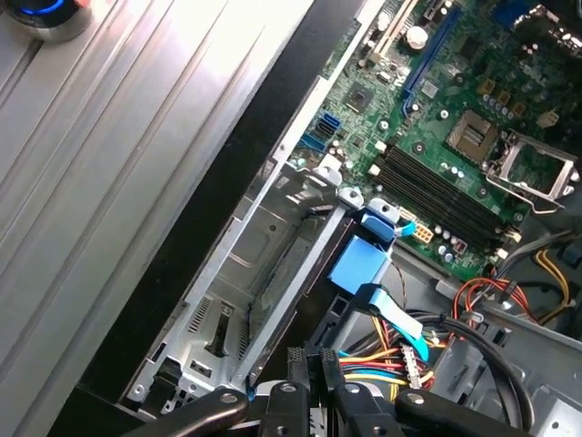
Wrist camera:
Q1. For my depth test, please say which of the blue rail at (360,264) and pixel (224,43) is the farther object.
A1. pixel (224,43)

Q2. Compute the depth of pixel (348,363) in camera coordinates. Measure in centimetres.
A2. approx. 16 centimetres

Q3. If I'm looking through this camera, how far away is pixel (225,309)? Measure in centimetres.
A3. approx. 31 centimetres

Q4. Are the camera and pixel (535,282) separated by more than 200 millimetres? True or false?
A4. true

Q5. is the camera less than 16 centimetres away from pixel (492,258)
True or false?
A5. false

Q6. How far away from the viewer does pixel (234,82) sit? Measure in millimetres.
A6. approx. 328 millimetres

